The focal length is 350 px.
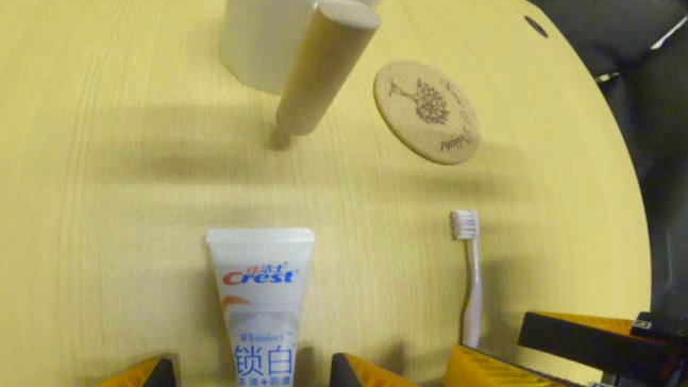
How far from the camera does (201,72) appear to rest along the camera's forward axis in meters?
0.199

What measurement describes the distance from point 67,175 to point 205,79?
11.2cm

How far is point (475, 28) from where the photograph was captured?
0.354m

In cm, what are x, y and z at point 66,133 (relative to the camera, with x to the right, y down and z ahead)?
(-16.3, -4.8, 15.3)

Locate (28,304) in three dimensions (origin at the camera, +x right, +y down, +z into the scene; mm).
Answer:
(-165, 66, 114)

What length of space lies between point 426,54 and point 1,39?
1.256 feet

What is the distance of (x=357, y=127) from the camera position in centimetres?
22.7

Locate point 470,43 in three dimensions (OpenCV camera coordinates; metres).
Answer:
(0.153, -0.189, 0.331)

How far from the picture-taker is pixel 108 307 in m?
0.134

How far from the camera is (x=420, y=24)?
0.305 m

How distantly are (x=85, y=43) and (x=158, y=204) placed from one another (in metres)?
0.164

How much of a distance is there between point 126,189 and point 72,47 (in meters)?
0.148

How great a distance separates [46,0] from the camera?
6.85 inches

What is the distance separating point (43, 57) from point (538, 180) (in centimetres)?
43.7

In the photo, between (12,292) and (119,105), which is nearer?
(12,292)

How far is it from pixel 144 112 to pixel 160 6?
12.4 cm

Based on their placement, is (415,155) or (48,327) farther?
(415,155)

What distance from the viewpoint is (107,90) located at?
0.171 m

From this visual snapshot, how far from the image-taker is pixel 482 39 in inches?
13.65

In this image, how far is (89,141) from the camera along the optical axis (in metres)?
0.158

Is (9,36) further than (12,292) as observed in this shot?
Yes
